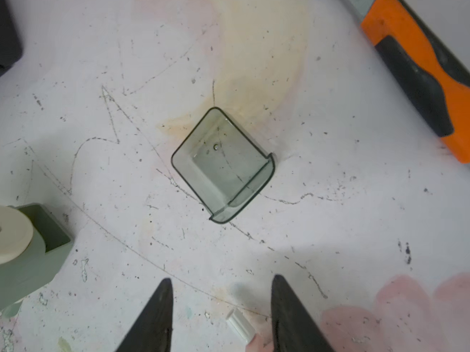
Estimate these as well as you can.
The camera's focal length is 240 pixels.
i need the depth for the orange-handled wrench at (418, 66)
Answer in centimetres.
Roughly 13.3 cm from the viewpoint.

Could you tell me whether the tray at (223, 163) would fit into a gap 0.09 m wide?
yes

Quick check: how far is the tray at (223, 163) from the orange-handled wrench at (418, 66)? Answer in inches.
approx 5.1 in

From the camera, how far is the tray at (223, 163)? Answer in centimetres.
Depth: 18.3 cm.

